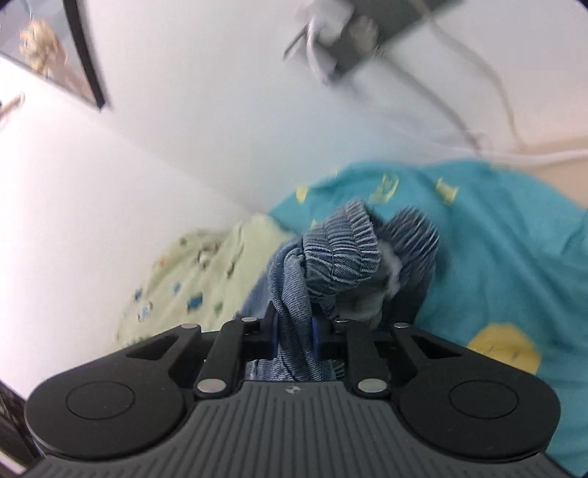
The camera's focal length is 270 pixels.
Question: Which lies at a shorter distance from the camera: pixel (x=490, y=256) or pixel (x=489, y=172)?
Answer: pixel (x=490, y=256)

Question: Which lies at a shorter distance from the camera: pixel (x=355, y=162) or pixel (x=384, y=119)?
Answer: pixel (x=384, y=119)

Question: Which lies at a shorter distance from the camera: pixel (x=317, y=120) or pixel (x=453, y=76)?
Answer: pixel (x=453, y=76)

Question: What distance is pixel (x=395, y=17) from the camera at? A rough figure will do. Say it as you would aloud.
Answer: twenty centimetres

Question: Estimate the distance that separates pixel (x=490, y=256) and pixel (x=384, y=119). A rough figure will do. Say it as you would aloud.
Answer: twenty-six centimetres

